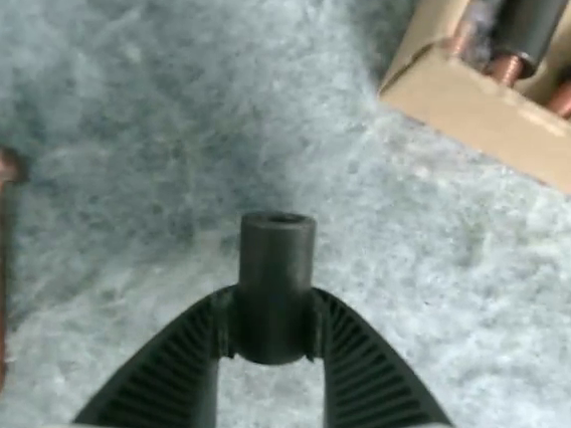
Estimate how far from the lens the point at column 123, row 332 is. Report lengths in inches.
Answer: That's 5.6in.
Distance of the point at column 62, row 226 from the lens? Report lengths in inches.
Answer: 5.6in or so.
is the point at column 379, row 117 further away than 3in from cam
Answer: yes
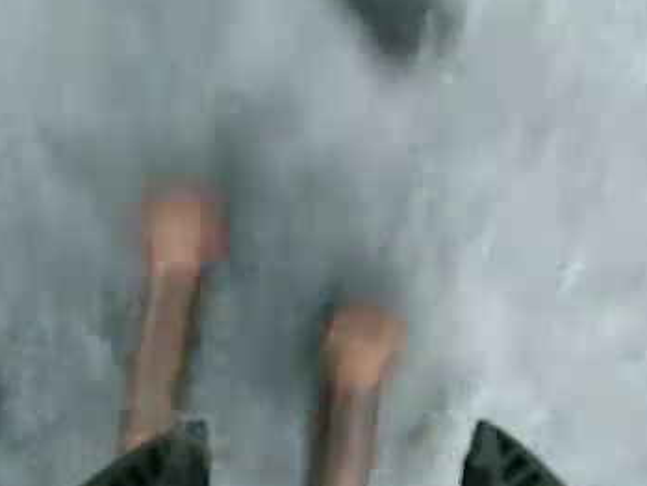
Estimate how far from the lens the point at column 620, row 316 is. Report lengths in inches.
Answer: That's 6.5in.
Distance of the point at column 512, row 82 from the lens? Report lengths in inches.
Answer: 6.8in or so.
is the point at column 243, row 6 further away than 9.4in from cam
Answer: no
